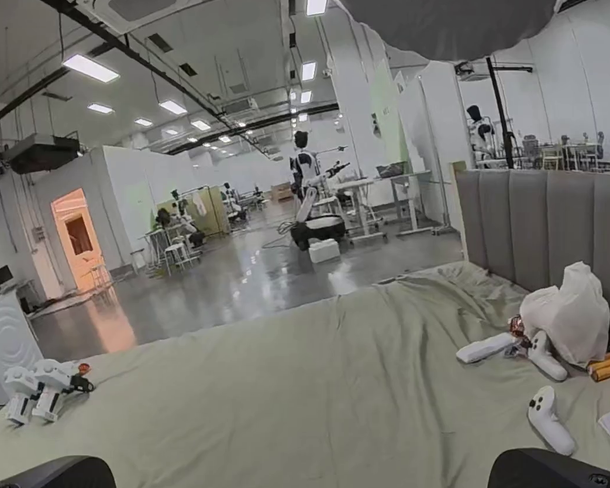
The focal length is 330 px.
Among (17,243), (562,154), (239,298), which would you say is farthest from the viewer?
(562,154)

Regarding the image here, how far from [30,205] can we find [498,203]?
28.645ft

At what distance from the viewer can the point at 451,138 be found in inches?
111.46

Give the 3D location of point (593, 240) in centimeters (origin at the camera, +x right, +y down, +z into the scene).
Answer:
(61.4, -3.2, 53.6)

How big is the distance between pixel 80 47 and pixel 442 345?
6361mm

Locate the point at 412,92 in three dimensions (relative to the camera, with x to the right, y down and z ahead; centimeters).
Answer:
(124.5, -182.2, 357.9)

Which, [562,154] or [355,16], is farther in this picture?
[562,154]

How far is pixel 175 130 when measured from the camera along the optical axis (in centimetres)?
748.4

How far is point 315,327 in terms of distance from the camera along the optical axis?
3.294 feet

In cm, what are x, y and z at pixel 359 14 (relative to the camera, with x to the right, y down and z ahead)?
(19.6, -85.6, 104.6)

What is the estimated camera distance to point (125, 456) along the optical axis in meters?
0.562

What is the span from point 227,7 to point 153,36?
177.7 cm

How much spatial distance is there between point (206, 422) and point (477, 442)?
0.561 meters

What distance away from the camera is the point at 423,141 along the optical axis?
12.033 feet

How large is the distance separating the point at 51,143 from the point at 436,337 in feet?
25.592

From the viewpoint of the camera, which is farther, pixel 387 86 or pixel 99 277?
pixel 99 277

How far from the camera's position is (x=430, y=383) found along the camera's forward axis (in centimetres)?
60.0

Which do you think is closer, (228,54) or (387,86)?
(387,86)

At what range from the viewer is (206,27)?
636.0 cm

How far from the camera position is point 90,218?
21.439 ft

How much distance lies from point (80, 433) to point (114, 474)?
0.267 m

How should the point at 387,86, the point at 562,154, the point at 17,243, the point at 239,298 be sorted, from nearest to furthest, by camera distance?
the point at 239,298, the point at 387,86, the point at 17,243, the point at 562,154

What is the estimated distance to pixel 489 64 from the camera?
1250 mm
